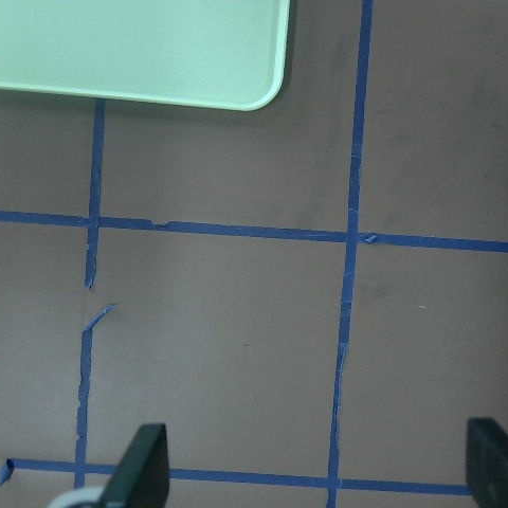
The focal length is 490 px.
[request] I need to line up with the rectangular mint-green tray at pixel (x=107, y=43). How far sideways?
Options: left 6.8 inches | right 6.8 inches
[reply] left 6.8 inches
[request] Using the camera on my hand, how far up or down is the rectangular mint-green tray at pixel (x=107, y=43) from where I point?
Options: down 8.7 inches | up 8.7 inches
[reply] up 8.7 inches
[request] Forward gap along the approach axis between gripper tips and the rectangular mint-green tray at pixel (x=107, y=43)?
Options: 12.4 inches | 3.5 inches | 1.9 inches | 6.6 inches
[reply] 12.4 inches
